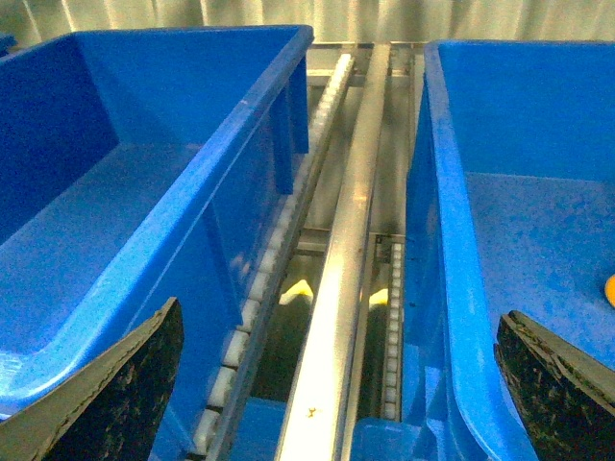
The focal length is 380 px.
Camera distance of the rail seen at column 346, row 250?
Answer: 381 mm
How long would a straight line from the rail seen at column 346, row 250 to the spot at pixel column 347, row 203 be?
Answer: 81 mm
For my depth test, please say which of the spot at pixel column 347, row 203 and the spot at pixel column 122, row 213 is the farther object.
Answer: the spot at pixel column 122, row 213
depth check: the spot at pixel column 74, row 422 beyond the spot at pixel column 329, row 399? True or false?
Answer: false
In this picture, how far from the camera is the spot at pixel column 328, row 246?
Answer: 390 mm
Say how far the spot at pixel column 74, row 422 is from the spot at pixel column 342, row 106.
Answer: 849 mm
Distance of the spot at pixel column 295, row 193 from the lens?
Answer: 535 mm
